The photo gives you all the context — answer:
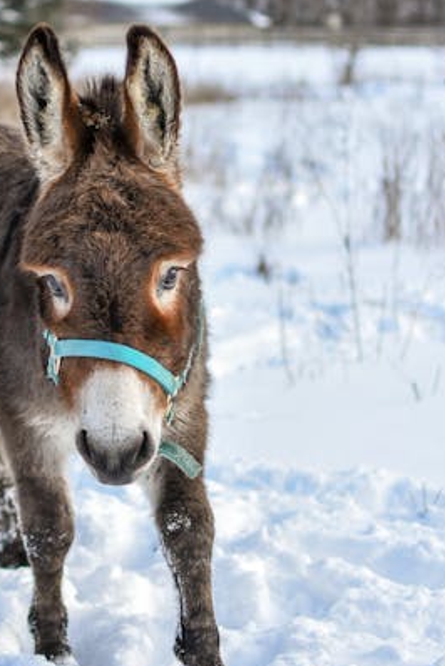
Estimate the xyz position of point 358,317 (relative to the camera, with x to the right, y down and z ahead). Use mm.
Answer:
(985, -121, 6673)

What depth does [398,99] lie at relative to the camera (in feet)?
63.6

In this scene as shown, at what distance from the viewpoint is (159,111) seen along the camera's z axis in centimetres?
255

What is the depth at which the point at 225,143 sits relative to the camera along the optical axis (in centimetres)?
1475

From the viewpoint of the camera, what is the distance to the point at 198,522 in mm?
2839

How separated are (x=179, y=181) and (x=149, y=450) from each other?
904mm

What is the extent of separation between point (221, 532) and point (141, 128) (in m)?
2.00

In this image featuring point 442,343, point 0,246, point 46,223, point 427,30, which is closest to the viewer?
point 46,223

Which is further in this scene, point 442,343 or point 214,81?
point 214,81

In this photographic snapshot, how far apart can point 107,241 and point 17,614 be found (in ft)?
5.62

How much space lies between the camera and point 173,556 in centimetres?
284

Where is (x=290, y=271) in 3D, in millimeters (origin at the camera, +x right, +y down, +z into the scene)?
(607, -555, 8210)

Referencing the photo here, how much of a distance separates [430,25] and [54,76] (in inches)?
2467

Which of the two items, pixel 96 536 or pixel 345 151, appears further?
pixel 345 151

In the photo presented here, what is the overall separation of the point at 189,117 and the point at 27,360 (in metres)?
14.9

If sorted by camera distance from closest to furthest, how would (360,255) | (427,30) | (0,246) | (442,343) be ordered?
(0,246), (442,343), (360,255), (427,30)

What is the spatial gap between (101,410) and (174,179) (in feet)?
2.71

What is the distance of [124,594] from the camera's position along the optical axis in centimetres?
348

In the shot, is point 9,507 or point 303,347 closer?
point 9,507

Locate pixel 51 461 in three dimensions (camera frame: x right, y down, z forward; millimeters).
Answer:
(-544, 405, 2868)

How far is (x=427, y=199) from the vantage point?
29.6 ft

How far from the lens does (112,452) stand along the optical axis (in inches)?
84.0

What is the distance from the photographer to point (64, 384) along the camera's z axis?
240 cm
